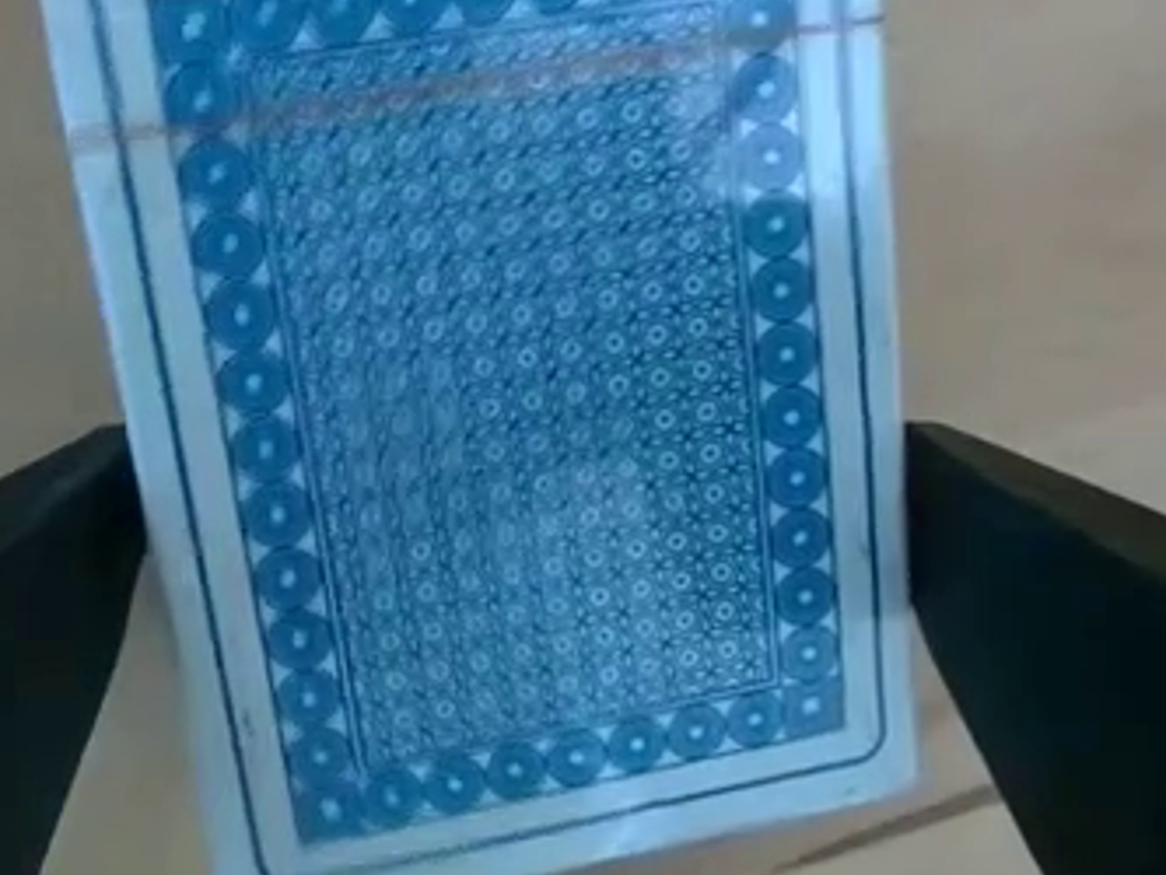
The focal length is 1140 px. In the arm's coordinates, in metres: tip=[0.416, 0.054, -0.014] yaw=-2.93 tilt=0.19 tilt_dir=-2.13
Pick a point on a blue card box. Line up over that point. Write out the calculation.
Blue card box: pixel (495, 316)
Where the gripper would land: (520, 470)
Error right in the image ≈ -0.007 m
Error up in the image ≈ 0.020 m
Image right, in the arm's axes = (cos(yaw), sin(yaw)) = (cos(-2.93), sin(-2.93)) = (-0.978, -0.210)
Image up, in the arm's axes = (-sin(yaw), cos(yaw)) = (0.210, -0.978)
Move = error right · image right + error up · image up = -0.007 · (-0.978, -0.210) + 0.020 · (0.210, -0.978) = (0.011, -0.018) m
Target = tip + move = (0.416, 0.054) + (0.011, -0.018) = (0.427, 0.036) m
Distance to move = √(0.011² + (-0.018)²) = 0.021 m
Lined up to begin with (within 0.02 m)? 0.021 ≥ 0.02, so no
